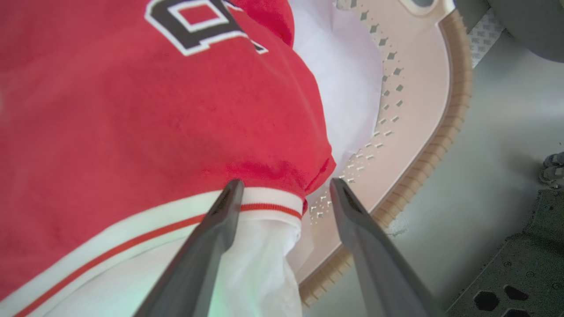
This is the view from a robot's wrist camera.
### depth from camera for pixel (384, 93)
0.185 m.

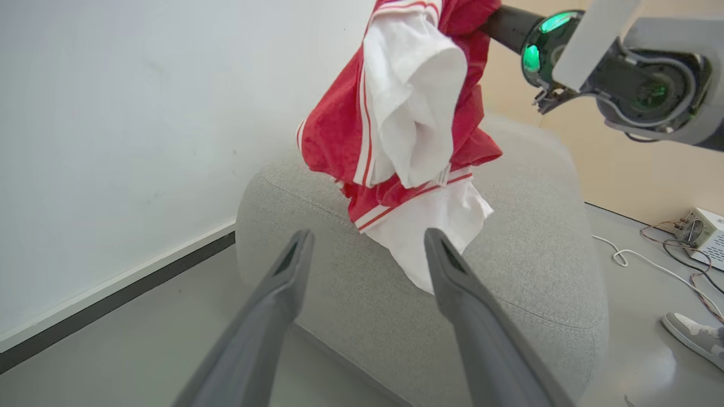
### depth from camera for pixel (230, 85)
0.570 m.

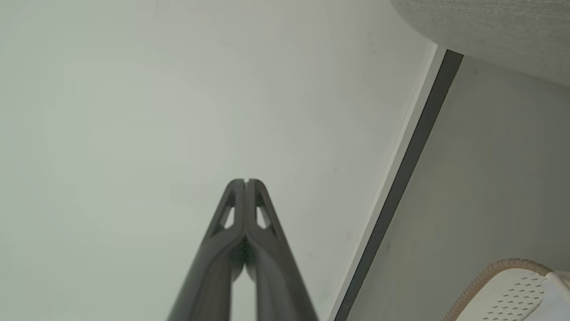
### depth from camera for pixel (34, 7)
0.476 m.

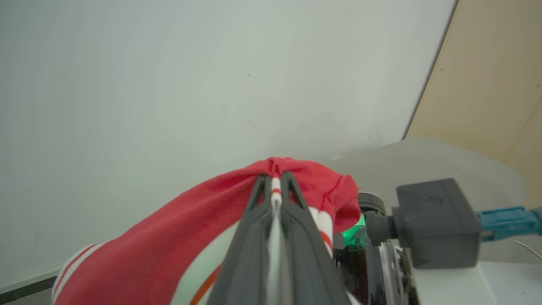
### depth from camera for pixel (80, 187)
0.516 m.

